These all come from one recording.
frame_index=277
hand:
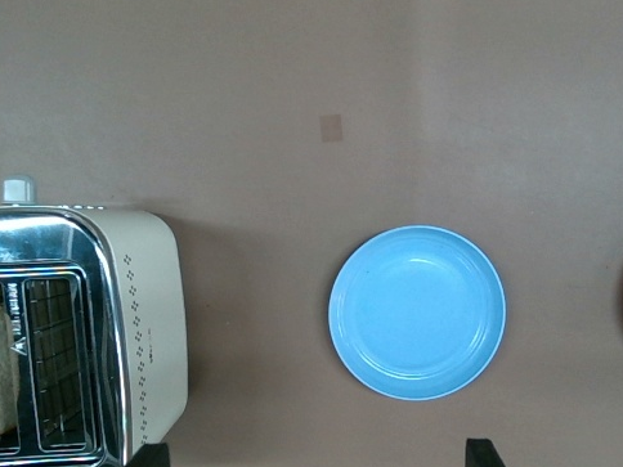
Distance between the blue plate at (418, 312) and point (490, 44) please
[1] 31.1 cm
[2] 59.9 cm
1
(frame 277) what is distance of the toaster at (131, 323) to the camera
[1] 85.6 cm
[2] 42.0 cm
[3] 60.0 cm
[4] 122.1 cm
2
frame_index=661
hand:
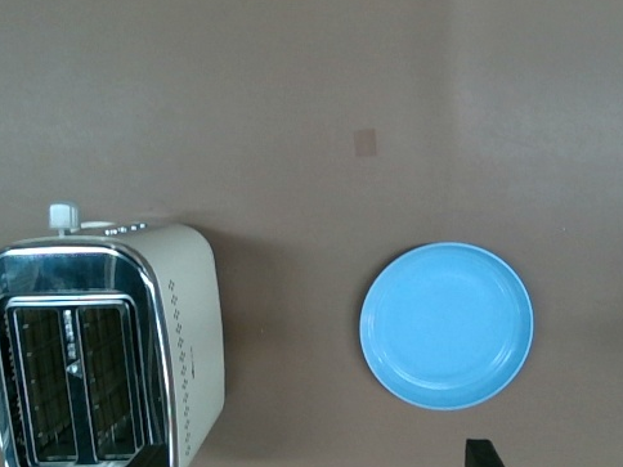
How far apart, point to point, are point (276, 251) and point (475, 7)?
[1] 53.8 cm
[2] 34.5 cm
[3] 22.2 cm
2
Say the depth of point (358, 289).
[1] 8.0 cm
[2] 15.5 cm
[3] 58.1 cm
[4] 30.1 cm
3
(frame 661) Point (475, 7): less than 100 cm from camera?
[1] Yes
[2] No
1
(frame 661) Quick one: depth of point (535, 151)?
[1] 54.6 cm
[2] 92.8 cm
1
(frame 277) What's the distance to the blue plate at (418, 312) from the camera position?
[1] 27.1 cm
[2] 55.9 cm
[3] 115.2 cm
2
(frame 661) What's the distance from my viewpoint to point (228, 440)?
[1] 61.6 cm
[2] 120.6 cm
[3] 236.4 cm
1
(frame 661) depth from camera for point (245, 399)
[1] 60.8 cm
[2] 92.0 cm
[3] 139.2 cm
1
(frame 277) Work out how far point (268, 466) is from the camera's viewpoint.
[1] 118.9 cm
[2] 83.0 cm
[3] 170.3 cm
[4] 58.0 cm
4
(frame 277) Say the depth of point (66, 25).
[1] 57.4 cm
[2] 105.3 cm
1
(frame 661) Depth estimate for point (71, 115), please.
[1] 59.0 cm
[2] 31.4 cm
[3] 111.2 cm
1
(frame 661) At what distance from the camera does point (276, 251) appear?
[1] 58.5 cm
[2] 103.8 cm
1
